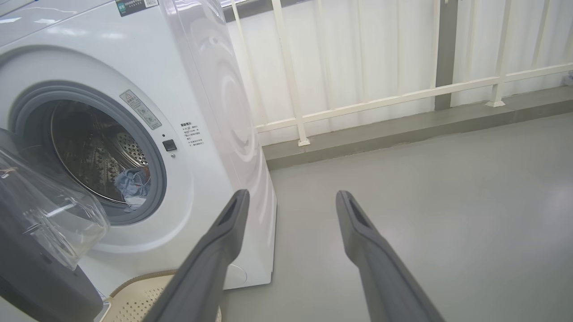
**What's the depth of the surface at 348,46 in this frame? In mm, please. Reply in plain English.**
From where the picture was taken, the surface at 348,46 is about 1221 mm away.

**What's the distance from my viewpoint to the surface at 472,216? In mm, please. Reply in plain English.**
Along the camera's viewing axis, the surface at 472,216 is 699 mm out.

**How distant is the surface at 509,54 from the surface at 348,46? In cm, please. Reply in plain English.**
Taking depth into account, the surface at 348,46 and the surface at 509,54 are 91.4 cm apart.

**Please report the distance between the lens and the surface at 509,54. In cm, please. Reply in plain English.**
From the viewpoint of this photo, the surface at 509,54 is 115.2 cm away.

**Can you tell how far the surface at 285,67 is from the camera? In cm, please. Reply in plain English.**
In this image, the depth of the surface at 285,67 is roughly 123.0 cm.

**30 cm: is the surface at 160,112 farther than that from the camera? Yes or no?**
yes

